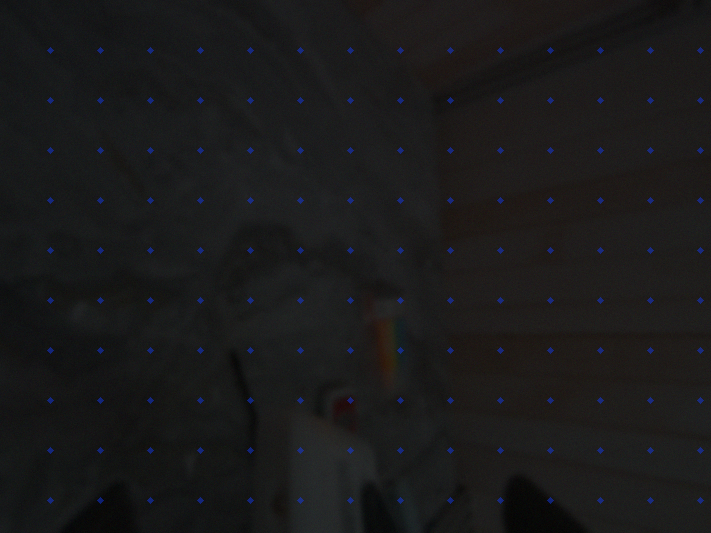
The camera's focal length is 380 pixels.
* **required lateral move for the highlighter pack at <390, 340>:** right
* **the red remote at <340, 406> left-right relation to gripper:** right
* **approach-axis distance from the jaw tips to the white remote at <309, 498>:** 19 mm
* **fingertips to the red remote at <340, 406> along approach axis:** 244 mm
